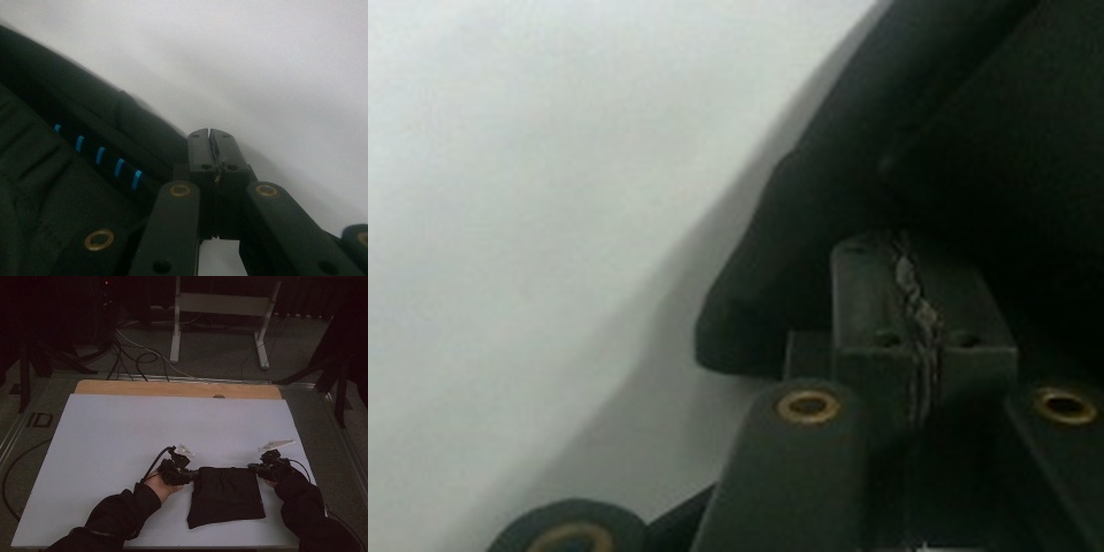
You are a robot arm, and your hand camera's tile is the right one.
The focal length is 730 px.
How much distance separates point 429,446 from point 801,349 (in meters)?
0.059

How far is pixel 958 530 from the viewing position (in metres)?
0.082

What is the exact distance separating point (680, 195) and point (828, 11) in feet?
0.189

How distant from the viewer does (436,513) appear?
0.111 m

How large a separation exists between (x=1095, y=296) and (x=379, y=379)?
0.346ft

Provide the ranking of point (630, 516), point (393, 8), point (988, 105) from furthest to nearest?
point (393, 8) → point (988, 105) → point (630, 516)

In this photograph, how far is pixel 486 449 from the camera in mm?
115

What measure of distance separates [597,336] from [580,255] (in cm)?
1.5

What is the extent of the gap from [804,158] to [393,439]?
0.074 metres

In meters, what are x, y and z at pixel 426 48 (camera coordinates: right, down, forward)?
(-0.055, -0.041, 0.138)

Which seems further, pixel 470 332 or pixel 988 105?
pixel 470 332

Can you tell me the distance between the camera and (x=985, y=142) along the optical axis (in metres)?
0.092

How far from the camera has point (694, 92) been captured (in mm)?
145

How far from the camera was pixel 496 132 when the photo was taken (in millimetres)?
134

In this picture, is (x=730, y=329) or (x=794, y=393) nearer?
(x=794, y=393)

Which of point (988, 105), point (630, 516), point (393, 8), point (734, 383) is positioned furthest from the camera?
point (393, 8)

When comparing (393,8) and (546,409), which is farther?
(393,8)

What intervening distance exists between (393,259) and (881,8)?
0.112 m

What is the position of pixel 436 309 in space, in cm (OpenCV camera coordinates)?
(-4.7, 0.5, 12.2)

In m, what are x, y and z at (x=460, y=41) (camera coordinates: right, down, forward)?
(-0.050, -0.043, 0.140)

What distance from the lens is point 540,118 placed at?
0.137m

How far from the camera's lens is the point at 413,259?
0.407 ft

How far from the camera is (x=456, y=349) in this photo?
0.120 meters
